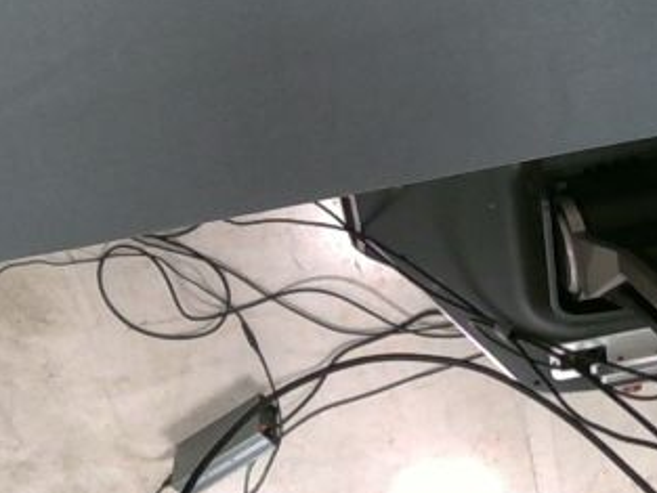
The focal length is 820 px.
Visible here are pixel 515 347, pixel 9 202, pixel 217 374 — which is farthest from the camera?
pixel 217 374

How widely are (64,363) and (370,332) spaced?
55.8 cm

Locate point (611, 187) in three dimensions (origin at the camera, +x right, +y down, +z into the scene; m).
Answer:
(0.329, -0.069, 0.957)

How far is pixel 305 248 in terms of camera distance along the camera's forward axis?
1388mm

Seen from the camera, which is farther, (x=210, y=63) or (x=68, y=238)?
(x=68, y=238)

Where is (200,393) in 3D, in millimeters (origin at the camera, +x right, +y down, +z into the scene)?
(-240, 273, 1545)

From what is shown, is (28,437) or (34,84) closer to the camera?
(34,84)

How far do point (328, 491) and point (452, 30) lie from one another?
151.9cm

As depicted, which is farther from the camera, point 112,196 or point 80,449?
point 80,449

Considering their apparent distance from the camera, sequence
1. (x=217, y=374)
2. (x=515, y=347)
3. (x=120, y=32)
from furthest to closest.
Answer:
1. (x=217, y=374)
2. (x=515, y=347)
3. (x=120, y=32)

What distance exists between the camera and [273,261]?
1398mm

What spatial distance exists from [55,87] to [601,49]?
7.45 inches

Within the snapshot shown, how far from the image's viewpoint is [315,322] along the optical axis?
146.8 centimetres

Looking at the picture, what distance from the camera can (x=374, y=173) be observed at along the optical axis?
30.2 centimetres

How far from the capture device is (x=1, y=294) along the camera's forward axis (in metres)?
1.405

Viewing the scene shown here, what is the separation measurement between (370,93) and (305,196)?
0.152 feet

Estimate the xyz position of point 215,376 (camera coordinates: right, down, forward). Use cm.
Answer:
(-21.0, 23.8, 152.5)

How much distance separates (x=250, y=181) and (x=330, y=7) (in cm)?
7.0

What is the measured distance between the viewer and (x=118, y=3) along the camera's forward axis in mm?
264

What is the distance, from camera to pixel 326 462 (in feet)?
5.382

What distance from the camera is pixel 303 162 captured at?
11.73 inches

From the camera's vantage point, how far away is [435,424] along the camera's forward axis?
1.603 metres

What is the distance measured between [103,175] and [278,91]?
0.233 ft
